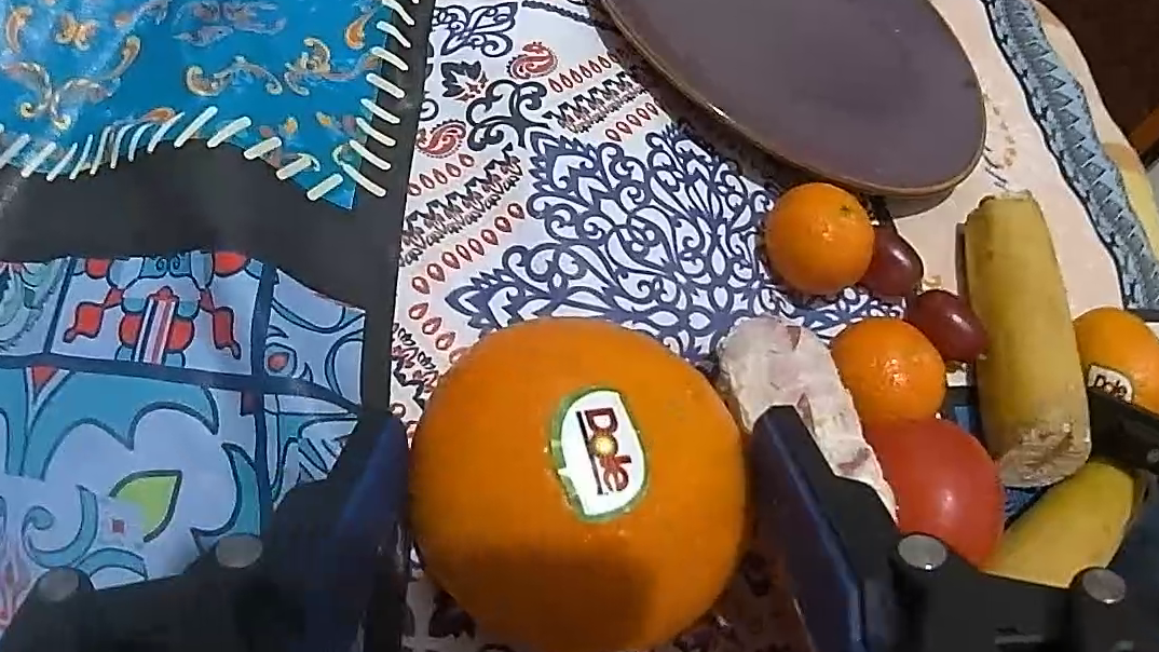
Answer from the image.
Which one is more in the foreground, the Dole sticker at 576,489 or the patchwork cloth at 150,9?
the Dole sticker
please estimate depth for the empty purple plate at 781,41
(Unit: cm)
~26.1 cm
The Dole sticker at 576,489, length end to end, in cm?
~1.9 cm
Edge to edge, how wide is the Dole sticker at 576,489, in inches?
~0.5 in
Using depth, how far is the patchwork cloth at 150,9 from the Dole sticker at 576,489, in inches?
~7.8 in
